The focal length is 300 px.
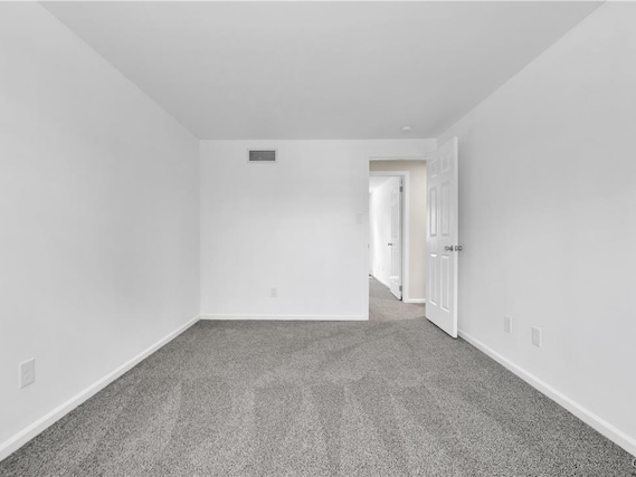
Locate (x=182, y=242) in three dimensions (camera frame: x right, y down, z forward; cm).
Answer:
(-146, 5, 317)

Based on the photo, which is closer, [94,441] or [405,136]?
[94,441]

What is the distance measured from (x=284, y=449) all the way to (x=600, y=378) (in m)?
1.65

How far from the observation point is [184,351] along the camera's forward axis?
2587mm

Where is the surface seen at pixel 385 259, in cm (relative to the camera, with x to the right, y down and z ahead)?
(146, 46, 646)

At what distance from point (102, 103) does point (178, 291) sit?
181cm

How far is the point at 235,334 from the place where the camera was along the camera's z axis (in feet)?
10.0

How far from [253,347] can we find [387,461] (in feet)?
5.33

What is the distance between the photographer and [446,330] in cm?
304

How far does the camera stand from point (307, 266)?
3.66 metres

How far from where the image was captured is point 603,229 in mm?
1534

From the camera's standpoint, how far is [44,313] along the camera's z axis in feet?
5.02

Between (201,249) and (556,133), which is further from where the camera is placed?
(201,249)

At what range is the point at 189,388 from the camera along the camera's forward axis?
1942mm

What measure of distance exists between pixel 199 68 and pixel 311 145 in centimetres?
172

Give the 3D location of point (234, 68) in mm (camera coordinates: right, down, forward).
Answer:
(-590, -1193, 2075)

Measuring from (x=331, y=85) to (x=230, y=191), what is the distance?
188 centimetres

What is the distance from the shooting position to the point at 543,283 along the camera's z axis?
1.93 meters

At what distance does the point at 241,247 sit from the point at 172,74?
6.57ft

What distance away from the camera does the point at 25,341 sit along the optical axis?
143 centimetres

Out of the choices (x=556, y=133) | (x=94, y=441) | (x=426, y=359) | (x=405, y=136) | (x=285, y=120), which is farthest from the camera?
(x=405, y=136)

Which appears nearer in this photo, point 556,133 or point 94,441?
point 94,441

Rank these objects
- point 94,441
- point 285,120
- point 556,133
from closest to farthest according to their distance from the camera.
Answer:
point 94,441 → point 556,133 → point 285,120
